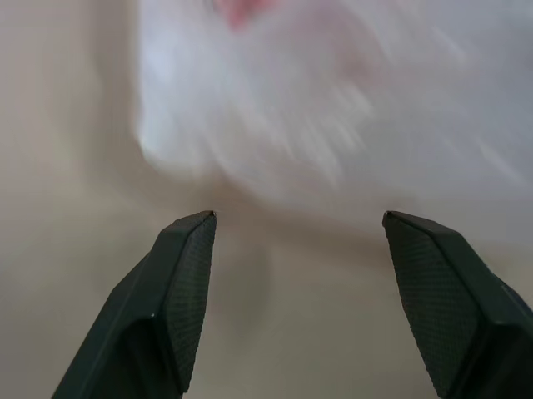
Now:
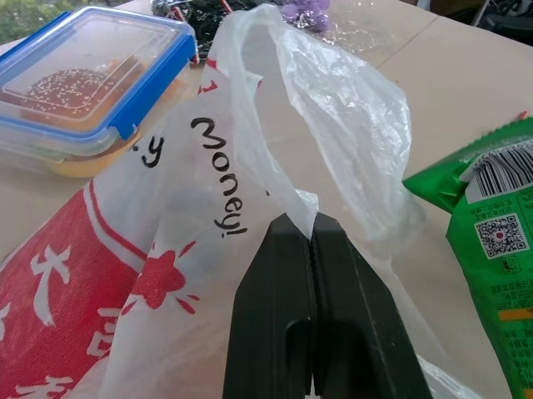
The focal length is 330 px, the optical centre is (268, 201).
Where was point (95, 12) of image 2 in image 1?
out of view
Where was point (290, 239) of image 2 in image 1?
on the gripper
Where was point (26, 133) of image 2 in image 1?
out of view
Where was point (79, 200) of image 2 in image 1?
out of view
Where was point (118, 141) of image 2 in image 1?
out of view
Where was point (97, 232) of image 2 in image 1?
out of view
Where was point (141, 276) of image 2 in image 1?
out of view
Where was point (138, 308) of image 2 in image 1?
out of view
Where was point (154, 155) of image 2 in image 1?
out of view
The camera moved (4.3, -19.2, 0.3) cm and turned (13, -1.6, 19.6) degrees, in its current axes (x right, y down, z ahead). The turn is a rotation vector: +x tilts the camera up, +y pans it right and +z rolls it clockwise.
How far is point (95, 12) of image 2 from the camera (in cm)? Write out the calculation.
Match in image 1: out of view, so can't triangulate
Estimated depth: about 30.7 cm
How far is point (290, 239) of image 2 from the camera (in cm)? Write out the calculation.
Match in image 1: it moves with the camera, so can't triangulate
Estimated depth: about 7.4 cm
